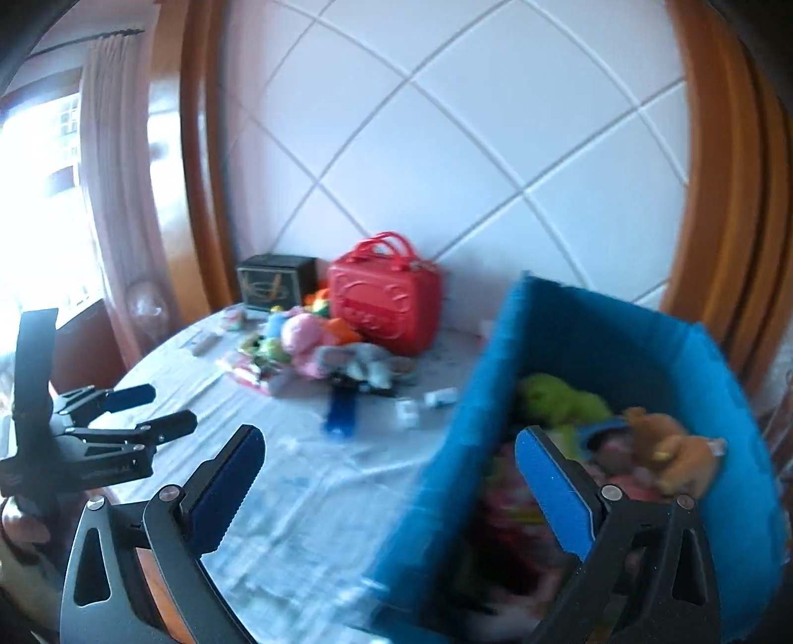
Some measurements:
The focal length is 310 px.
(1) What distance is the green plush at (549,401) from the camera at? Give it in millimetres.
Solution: Somewhere near 478 millimetres.
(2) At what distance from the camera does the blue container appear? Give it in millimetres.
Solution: Roughly 459 millimetres.
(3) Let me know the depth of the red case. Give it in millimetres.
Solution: 708 millimetres, roughly.
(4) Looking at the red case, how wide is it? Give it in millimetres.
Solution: About 297 millimetres, judging by the image.
